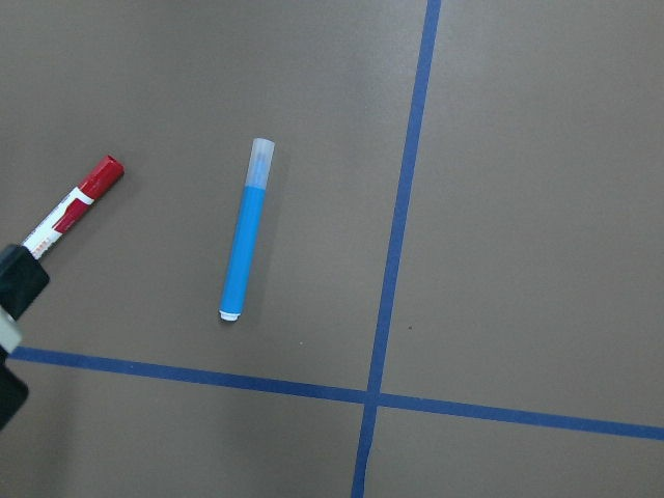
- the spot at pixel (643,256) z-depth: 37.2 centimetres
- camera-to-spot at pixel (603,391) distance: 37.1 centimetres
- depth reading for the spot at pixel (85,178): 33.9 centimetres
- measured depth of the spot at pixel (223,32): 35.3 centimetres
- the spot at pixel (386,98) camera depth: 36.0 centimetres
- the spot at pixel (654,285) z-depth: 37.2 centimetres
- the spot at pixel (327,221) distance from viewpoint: 35.9 centimetres
